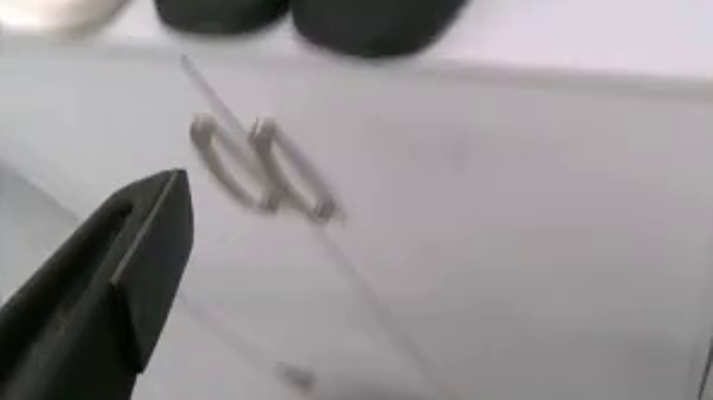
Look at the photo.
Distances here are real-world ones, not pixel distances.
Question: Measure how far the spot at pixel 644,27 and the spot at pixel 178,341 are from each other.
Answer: ~105.7cm

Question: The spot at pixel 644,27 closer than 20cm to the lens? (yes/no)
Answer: no

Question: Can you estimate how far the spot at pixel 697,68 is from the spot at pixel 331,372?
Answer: ~87.9cm

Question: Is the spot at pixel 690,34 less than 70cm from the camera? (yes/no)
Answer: yes

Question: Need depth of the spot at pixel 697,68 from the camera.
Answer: ~32.9cm

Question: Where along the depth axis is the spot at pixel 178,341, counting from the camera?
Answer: ~126.8cm

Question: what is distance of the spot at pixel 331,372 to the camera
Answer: ~113.2cm

